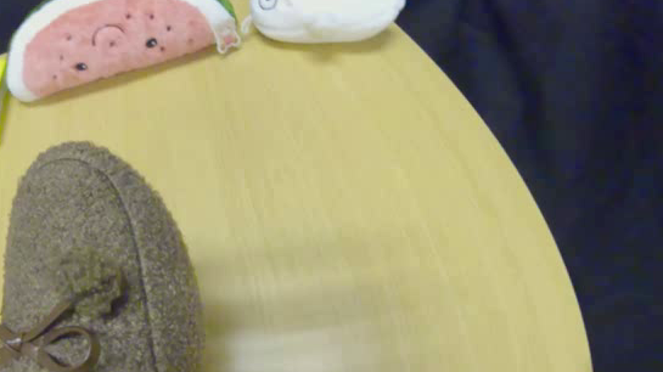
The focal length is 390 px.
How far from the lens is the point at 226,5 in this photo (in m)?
0.439

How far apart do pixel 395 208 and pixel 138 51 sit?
34.9cm

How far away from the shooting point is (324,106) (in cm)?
44.0

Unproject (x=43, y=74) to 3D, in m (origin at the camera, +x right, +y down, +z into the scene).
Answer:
(-0.326, -0.168, 0.359)

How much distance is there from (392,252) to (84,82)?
0.418m

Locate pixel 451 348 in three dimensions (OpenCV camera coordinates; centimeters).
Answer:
(11.0, 14.3, 28.7)

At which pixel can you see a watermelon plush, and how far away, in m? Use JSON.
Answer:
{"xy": [118, 31], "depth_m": 0.368}

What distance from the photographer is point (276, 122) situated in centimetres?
41.7

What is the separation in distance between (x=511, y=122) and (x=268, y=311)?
847mm

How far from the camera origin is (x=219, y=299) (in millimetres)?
287

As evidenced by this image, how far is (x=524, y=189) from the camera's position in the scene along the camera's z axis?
41.1cm

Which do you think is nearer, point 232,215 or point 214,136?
point 232,215

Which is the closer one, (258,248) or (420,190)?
(258,248)

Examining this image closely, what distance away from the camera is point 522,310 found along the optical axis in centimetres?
31.8

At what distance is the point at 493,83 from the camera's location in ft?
2.960

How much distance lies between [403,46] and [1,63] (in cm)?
58.1

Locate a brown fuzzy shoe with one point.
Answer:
(101, 277)

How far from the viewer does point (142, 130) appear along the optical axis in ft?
1.283

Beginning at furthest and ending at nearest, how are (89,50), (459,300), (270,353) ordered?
(89,50)
(459,300)
(270,353)
